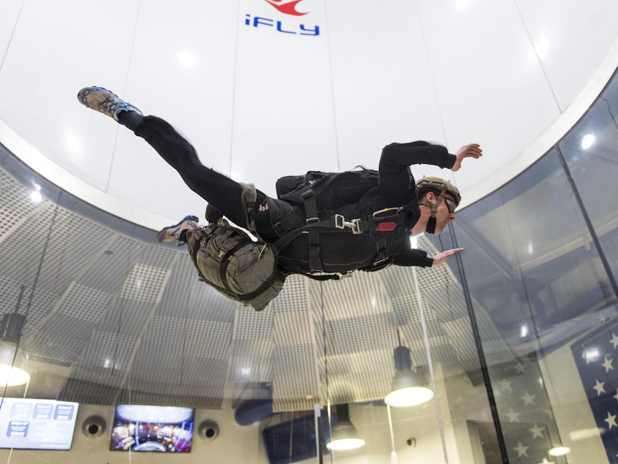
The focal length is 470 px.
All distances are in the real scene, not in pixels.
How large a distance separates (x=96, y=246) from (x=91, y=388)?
1270 millimetres

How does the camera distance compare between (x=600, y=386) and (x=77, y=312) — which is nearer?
(x=600, y=386)

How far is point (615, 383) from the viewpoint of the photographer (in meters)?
2.58

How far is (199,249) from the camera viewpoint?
1.94m

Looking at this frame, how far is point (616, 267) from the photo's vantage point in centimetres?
261

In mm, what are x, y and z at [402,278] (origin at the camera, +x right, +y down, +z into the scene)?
(758, 376, 3802)

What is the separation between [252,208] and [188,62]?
2.37 meters

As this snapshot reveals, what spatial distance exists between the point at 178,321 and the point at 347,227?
8.44 feet

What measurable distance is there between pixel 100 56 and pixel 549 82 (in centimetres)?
317

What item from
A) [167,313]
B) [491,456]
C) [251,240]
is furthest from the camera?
[167,313]

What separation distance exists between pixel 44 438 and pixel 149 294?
132cm

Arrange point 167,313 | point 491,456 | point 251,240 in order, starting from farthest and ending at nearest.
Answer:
point 167,313 → point 491,456 → point 251,240

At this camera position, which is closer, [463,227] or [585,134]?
[585,134]

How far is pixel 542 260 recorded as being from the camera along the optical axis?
3.18 meters

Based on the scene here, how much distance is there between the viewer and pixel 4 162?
2.81m

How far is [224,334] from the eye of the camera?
4.12 metres

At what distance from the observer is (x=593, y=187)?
2800 millimetres

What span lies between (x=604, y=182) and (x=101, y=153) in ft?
10.8

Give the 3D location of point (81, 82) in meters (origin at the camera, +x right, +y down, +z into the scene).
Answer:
(-1.60, -1.05, 3.30)

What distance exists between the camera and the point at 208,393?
14.5 feet

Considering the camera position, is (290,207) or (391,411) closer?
(290,207)

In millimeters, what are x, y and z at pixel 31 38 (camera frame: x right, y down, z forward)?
(-1829, -1277, 3083)

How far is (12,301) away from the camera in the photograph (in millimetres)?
3275
